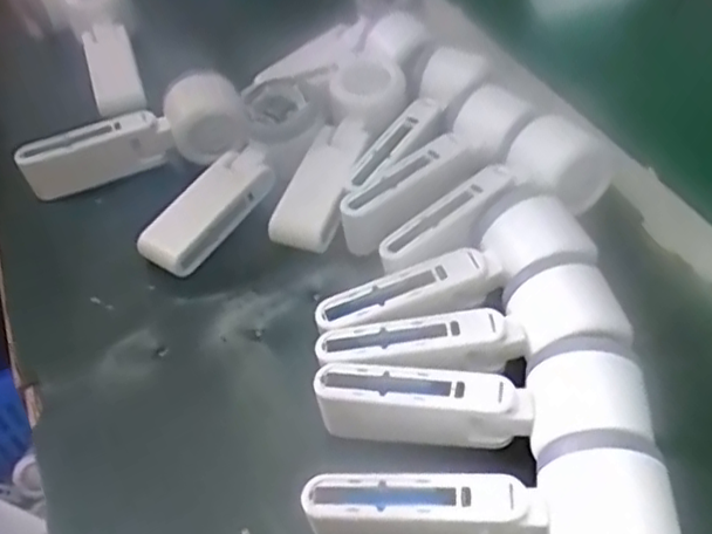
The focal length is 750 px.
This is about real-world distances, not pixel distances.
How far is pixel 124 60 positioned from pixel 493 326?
0.459 metres

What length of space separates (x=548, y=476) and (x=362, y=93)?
29.1 centimetres

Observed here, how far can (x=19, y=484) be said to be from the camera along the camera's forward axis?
0.869 m

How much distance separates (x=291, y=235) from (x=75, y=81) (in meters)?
0.239

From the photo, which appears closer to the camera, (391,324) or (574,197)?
(391,324)

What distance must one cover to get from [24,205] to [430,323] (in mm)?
304

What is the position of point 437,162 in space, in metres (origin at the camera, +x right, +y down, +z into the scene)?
(0.052, -0.067, 0.482)

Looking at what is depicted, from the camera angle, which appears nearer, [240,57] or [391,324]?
[391,324]

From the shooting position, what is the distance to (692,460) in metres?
0.380

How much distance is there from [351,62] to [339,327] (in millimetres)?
218

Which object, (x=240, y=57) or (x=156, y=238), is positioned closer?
(x=156, y=238)

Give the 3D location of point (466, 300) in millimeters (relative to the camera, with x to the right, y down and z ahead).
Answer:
(63, 19, 430)

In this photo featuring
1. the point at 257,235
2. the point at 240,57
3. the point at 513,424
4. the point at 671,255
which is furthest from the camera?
the point at 240,57

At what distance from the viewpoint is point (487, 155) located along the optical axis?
1.624 feet

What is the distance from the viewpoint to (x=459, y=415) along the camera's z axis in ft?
1.219

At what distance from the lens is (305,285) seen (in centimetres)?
48.4

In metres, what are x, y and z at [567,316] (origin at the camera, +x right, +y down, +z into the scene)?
(0.114, 0.027, 0.404)

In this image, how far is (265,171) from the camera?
19.75 inches

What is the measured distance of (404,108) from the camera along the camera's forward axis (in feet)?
1.713

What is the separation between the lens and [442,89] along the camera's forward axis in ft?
1.724

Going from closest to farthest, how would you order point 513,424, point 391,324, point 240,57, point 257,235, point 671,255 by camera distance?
point 513,424 < point 391,324 < point 671,255 < point 257,235 < point 240,57

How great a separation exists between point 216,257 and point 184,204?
0.135 ft

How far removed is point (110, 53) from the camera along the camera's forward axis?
0.639 meters
